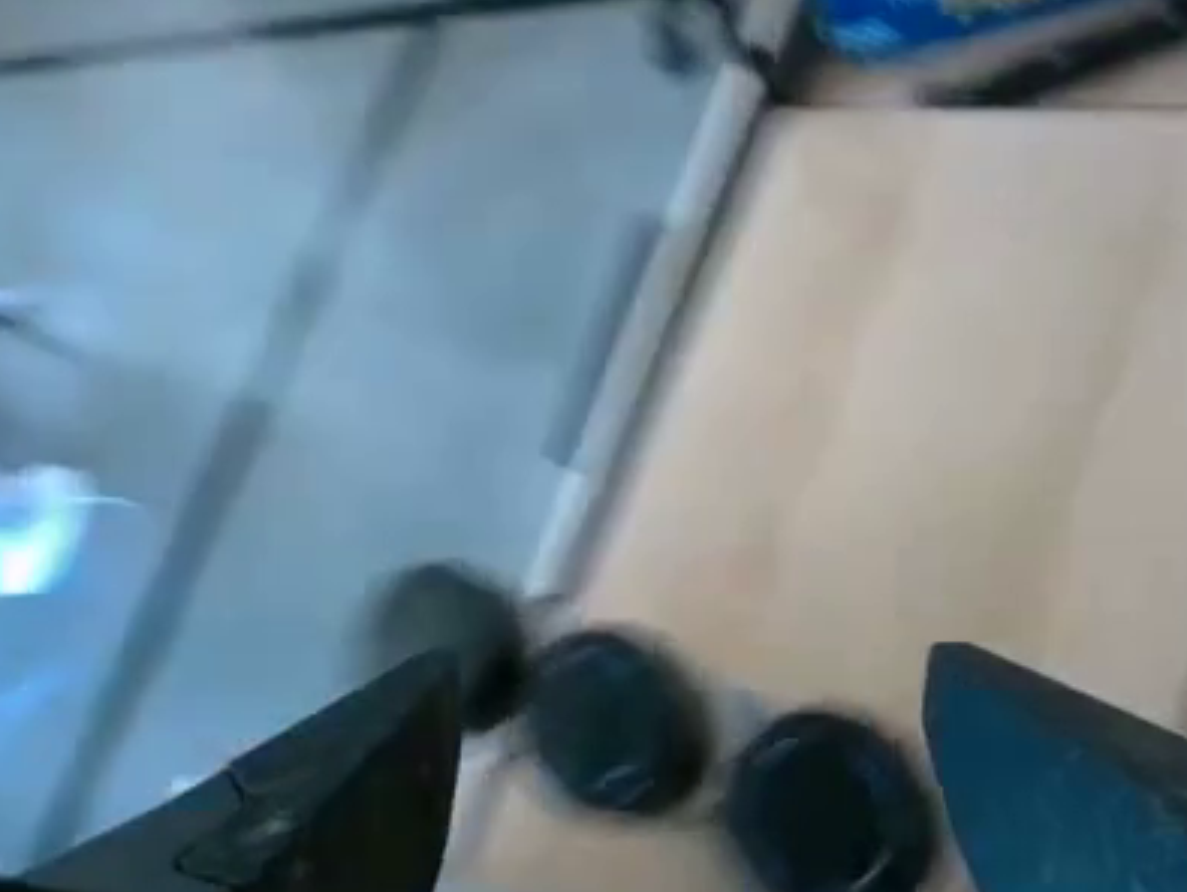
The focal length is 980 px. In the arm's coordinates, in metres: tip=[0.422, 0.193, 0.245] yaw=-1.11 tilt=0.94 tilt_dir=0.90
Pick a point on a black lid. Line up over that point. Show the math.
Black lid: pixel (829, 806)
Spot straight below the gripper: (921, 811)
Offset right in the picture ≈ -0.017 m
Offset up in the picture ≈ 0.003 m
Picture right, in the arm's axes = (cos(yaw), sin(yaw)) = (cos(-1.11), sin(-1.11)) = (0.445, -0.896)
Picture up, in the arm's axes = (-sin(yaw), cos(yaw)) = (0.896, 0.445)
Move = offset right · picture right + offset up · picture up = -0.017 · (0.445, -0.896) + 0.003 · (0.896, 0.445) = (-0.005, 0.017) m
Target = tip + move = (0.422, 0.193) + (-0.005, 0.017) = (0.417, 0.210) m
Length of the move = √((-0.005)² + 0.017²) = 0.018 m
Lined up already (within 0.02 m)? 0.018 < 0.02, so yes
